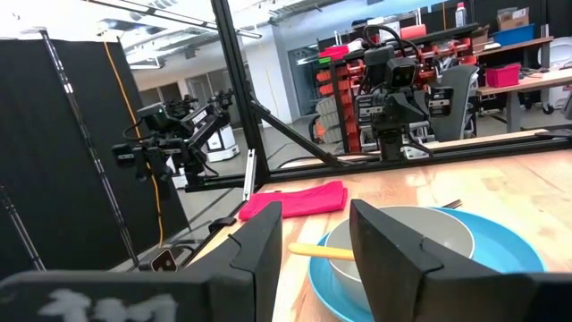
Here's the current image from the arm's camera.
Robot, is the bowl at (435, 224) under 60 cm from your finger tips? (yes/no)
Yes.
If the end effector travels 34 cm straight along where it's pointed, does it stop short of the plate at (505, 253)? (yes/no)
No.
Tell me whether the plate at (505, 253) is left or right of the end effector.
Going by the photo, right.
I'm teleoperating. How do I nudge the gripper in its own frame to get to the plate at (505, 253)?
You'd move 23.9 cm to the right, 15.7 cm down and 17.6 cm forward.
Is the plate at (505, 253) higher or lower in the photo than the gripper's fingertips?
The plate at (505, 253) is lower in the photo.
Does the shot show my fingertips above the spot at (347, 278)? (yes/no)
Yes.
